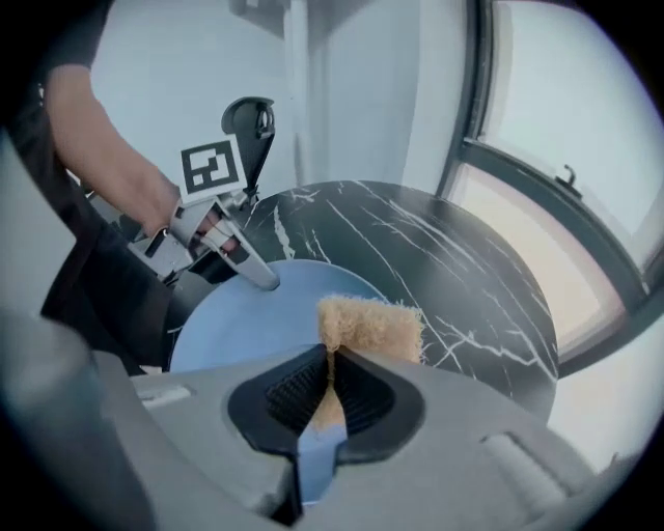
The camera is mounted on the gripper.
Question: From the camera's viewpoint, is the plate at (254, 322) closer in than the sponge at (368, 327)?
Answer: no

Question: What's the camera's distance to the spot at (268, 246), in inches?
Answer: 11.2

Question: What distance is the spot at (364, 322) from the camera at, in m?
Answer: 0.105

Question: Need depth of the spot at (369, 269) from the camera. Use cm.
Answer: 24.4

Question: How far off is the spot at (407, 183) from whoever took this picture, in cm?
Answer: 53.1

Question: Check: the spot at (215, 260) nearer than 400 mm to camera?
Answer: yes

